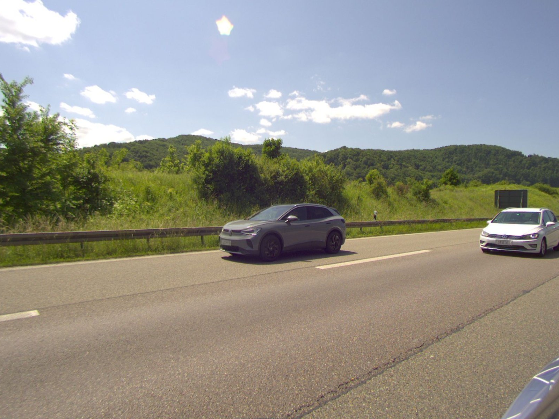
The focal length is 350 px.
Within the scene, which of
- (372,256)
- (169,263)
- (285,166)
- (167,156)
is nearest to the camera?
(169,263)

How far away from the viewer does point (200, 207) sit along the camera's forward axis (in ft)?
61.3

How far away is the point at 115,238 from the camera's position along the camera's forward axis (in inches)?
411

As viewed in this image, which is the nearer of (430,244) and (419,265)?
(419,265)

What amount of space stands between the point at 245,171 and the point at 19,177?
11.5 metres

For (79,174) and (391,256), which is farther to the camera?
(79,174)

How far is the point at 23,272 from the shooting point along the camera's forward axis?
7.63 metres

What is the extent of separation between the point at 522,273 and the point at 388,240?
800 centimetres

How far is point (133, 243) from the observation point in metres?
10.7

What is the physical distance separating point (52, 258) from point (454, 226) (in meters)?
25.6

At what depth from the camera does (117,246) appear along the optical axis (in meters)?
10.4

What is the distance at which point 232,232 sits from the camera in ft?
33.7

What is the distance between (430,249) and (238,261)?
7.11 m

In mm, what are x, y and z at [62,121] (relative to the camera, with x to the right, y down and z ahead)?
(-8430, -3304, 13143)

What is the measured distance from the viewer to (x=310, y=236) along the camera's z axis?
421 inches

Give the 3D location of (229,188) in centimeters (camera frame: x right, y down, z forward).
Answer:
(-301, -122, 2059)

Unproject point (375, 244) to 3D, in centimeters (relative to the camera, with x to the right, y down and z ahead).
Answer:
(383, 136, 1406)

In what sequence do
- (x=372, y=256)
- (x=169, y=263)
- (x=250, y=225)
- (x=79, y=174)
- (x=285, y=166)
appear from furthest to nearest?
(x=285, y=166)
(x=79, y=174)
(x=372, y=256)
(x=250, y=225)
(x=169, y=263)

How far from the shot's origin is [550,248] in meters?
13.4

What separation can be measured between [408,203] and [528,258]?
21.8 m

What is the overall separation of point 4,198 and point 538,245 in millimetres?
19051

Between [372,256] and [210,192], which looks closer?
[372,256]

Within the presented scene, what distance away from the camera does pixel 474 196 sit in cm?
4631
